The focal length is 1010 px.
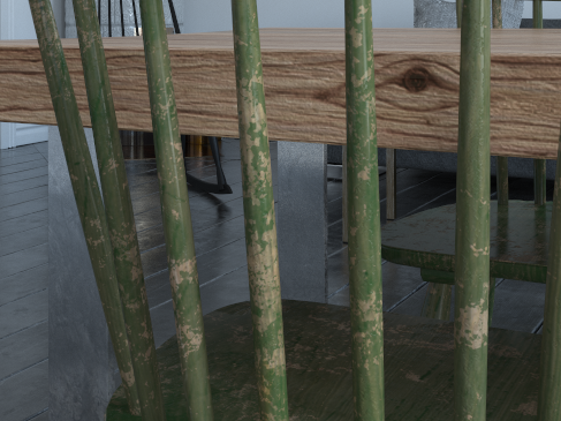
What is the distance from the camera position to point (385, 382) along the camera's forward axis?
0.88 meters

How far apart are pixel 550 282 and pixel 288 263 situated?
1.08 meters

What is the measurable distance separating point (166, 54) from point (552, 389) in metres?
0.30

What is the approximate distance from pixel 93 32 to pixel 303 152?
39.4 inches

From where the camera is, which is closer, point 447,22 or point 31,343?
point 31,343

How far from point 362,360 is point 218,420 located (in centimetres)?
20

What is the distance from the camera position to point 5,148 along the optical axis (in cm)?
553

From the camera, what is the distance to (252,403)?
2.73 feet

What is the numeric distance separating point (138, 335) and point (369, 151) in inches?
9.2

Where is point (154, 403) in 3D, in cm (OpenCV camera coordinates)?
(-9, 13, 74)

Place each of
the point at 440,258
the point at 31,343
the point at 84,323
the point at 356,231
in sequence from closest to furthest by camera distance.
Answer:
the point at 356,231 < the point at 84,323 < the point at 440,258 < the point at 31,343

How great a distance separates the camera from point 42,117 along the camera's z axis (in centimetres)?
79

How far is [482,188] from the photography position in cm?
58

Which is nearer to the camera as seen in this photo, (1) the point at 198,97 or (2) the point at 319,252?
(1) the point at 198,97

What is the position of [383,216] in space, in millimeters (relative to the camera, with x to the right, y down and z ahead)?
(371, 14, 3847)

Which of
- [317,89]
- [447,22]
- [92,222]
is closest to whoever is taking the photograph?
[317,89]

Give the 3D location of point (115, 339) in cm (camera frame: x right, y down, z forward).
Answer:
(-12, 9, 78)

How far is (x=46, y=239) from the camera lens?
338cm

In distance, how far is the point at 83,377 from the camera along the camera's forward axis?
3.75ft

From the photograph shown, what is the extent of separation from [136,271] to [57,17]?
5.42 m

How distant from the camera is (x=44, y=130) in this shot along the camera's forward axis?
584cm

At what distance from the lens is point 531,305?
277 cm

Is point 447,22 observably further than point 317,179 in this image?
Yes
